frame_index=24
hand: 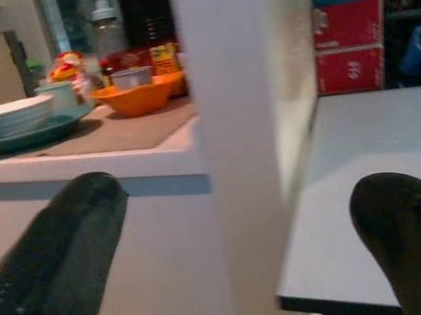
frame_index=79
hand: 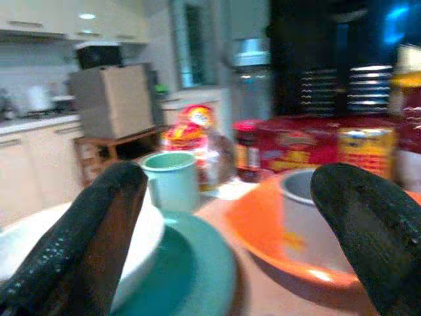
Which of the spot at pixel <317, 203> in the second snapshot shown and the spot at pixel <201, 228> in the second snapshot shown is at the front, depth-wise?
the spot at pixel <317, 203> in the second snapshot shown
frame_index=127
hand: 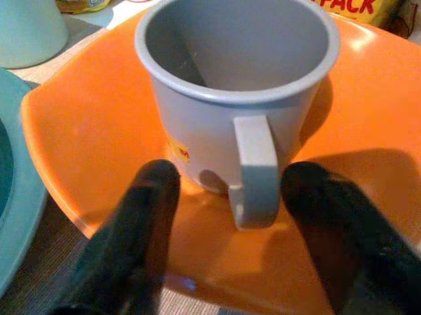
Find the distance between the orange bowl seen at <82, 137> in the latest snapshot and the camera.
0.13 meters
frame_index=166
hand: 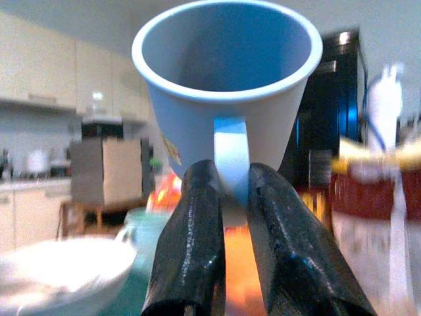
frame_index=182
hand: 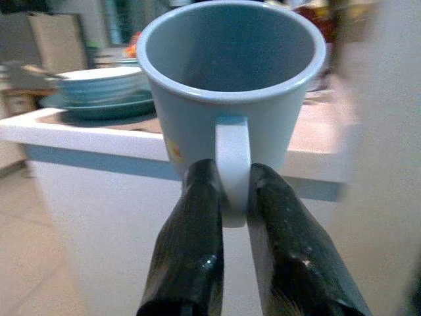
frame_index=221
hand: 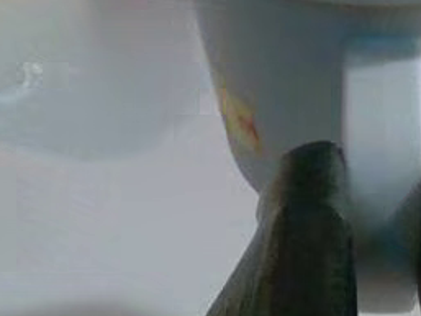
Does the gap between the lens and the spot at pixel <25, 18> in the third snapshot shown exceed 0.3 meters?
no
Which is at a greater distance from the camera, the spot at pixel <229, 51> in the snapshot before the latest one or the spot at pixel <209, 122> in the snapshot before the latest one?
the spot at pixel <229, 51> in the snapshot before the latest one
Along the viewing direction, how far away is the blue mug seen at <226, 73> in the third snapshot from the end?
0.16 meters
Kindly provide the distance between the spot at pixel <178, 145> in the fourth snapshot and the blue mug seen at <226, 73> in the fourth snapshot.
0.06 meters
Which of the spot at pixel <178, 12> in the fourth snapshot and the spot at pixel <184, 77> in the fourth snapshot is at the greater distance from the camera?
the spot at pixel <184, 77> in the fourth snapshot
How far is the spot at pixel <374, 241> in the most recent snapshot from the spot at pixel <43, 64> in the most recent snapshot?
0.48 meters
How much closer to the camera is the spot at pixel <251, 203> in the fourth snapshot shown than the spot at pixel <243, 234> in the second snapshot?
0.17 meters
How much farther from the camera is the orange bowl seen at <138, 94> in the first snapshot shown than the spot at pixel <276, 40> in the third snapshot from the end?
0.54 meters
